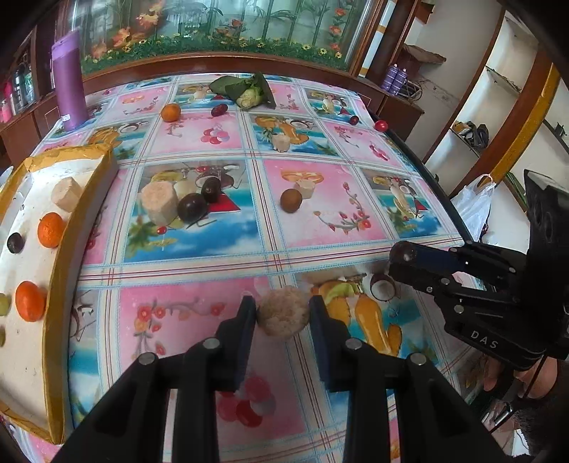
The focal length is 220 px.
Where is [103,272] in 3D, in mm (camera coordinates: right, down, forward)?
(-148, 22, 137)

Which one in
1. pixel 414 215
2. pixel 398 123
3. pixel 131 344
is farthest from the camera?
pixel 398 123

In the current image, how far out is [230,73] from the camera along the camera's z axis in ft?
1.287

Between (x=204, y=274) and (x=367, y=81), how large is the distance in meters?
1.594

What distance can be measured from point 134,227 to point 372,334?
0.229m

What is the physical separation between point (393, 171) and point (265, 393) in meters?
0.365

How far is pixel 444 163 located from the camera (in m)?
1.019

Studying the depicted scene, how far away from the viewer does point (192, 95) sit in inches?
13.29

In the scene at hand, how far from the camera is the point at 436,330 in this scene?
0.570 feet

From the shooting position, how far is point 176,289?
5.85 inches

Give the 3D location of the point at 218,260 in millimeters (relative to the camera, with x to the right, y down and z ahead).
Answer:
(-50, 12, 170)

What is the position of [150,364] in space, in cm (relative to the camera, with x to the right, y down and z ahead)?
(-4.6, 4.2, 5.9)

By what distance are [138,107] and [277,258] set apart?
1.325 feet

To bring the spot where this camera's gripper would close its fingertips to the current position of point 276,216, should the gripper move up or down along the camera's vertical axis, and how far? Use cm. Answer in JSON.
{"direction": "up", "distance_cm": 6.3}

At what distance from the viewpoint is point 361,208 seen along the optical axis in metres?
0.245

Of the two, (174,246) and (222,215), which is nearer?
(174,246)

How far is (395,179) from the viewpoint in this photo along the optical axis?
12.15 inches

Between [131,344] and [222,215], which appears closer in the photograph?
[131,344]

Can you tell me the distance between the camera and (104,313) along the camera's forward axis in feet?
0.396

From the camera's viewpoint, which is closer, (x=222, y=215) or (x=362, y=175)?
(x=222, y=215)

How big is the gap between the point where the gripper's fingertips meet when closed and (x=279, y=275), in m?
0.046

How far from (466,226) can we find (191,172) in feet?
1.448

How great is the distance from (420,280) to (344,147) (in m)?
0.265

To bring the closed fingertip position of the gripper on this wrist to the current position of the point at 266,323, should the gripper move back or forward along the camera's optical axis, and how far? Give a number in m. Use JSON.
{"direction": "back", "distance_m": 0.021}

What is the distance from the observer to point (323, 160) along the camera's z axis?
11.11 inches

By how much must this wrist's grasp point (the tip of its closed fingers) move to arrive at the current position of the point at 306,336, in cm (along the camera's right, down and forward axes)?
(1.9, 3.3, 2.1)

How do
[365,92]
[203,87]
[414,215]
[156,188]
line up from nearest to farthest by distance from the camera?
[156,188]
[414,215]
[203,87]
[365,92]
